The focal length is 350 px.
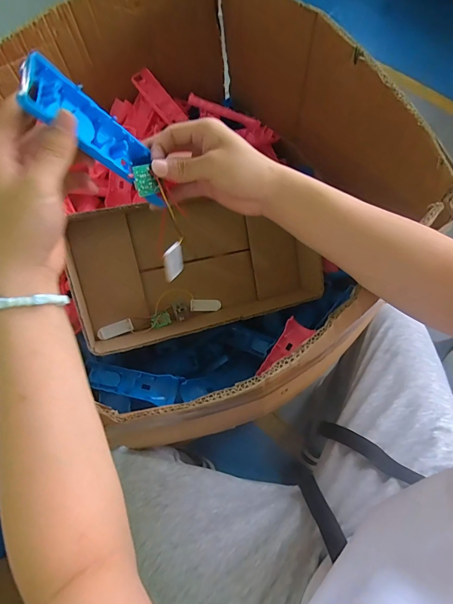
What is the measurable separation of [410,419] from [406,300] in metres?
0.236

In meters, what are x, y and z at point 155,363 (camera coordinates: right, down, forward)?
(-0.130, 0.112, 0.648)

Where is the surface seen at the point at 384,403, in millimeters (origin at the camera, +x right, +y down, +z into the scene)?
(232, 149, 518)

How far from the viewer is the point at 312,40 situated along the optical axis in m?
0.566

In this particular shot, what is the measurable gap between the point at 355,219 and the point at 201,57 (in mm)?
595

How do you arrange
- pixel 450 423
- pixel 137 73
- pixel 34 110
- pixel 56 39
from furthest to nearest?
pixel 137 73, pixel 56 39, pixel 450 423, pixel 34 110

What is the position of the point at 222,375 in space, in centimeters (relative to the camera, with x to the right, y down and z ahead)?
(-0.8, 13.3, 64.4)

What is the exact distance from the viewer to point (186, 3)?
0.629 metres

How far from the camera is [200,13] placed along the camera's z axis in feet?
2.121

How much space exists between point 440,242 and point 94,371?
0.519m

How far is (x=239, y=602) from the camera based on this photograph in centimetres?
38.9

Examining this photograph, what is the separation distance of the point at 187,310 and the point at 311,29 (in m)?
0.493

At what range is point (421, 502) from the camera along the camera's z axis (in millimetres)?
316

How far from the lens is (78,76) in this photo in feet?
2.134

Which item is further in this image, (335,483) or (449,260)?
(335,483)

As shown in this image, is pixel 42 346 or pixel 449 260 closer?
pixel 42 346

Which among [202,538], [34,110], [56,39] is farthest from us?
[56,39]

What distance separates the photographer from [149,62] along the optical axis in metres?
0.693

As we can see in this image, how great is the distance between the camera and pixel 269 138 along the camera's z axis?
0.770 metres

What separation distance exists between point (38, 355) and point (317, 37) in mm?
607

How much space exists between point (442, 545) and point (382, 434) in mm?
217

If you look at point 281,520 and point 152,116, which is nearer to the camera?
point 281,520

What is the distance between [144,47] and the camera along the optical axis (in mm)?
670
